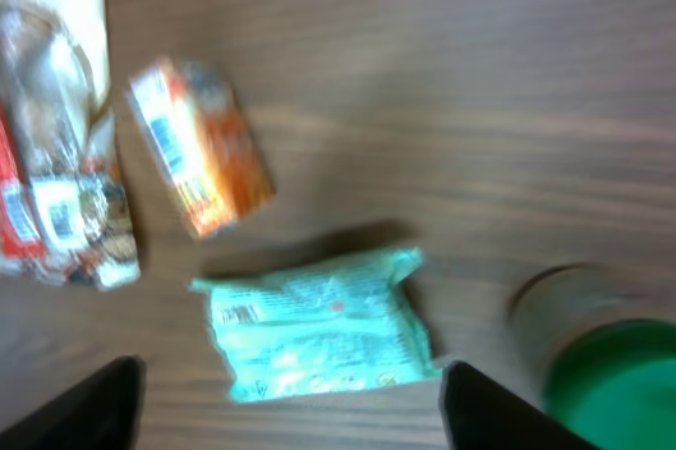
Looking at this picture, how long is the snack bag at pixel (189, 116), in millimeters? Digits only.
71
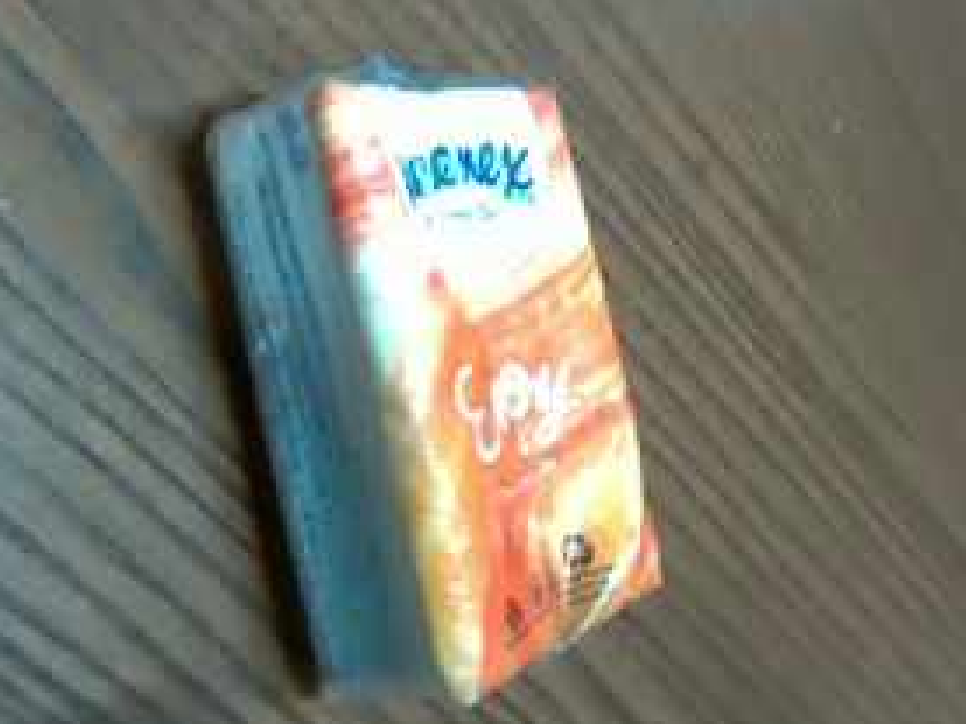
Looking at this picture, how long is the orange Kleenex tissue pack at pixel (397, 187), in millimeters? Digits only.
74
